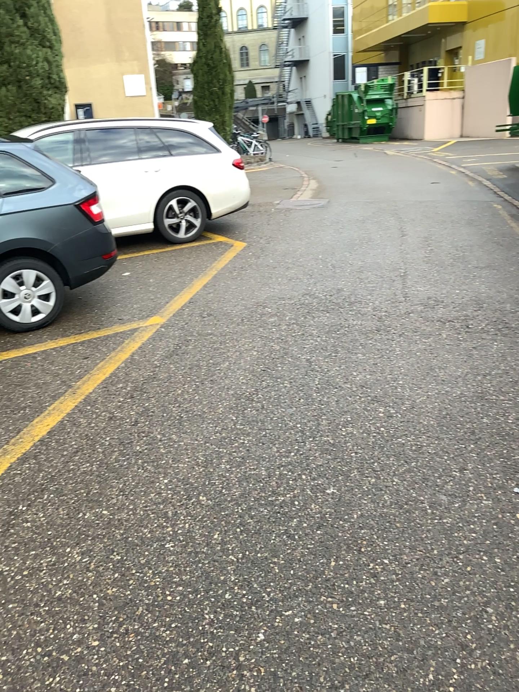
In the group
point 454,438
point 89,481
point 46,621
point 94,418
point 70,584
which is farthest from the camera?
point 94,418

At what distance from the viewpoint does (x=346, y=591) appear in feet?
6.48

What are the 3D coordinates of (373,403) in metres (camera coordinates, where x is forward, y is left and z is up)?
(3.23, -0.64, -0.36)

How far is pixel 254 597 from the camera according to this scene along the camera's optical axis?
1975 millimetres

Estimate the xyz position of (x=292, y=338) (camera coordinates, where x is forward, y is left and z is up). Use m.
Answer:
(4.18, -0.24, 0.00)

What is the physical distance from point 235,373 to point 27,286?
1901 mm

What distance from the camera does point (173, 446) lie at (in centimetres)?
291

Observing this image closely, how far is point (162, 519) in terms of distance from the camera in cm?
238

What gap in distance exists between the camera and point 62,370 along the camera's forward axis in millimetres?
3861

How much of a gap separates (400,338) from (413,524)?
195 cm

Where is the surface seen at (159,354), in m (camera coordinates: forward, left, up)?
(4.02, 0.69, -0.11)

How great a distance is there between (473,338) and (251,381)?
5.28 feet

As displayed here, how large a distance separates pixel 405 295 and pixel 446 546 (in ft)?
9.64

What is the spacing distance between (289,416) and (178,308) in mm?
2098

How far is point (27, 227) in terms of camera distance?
447 cm

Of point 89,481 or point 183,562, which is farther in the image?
point 89,481

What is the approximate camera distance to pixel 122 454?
2859 millimetres

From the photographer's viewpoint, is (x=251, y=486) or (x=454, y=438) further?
(x=454, y=438)

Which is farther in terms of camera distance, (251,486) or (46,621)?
(251,486)

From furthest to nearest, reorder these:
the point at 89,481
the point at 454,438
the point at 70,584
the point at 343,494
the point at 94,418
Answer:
the point at 94,418 → the point at 454,438 → the point at 89,481 → the point at 343,494 → the point at 70,584

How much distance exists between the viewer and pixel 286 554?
7.08ft

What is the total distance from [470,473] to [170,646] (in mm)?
1497

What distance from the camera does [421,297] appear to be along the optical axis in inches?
187
